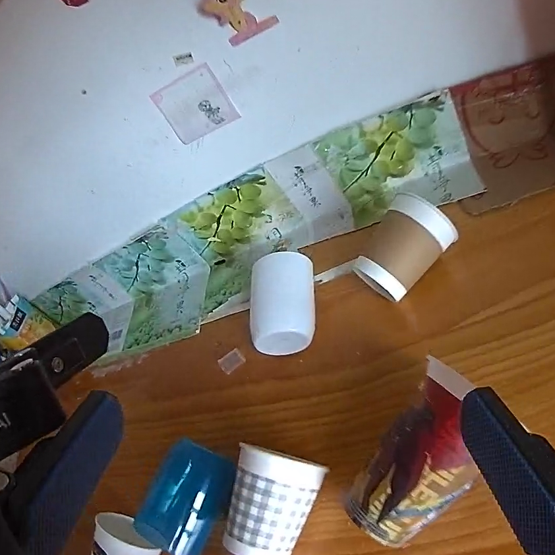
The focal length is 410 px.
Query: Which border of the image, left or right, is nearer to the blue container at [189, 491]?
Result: left
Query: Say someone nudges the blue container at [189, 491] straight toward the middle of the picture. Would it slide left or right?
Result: right
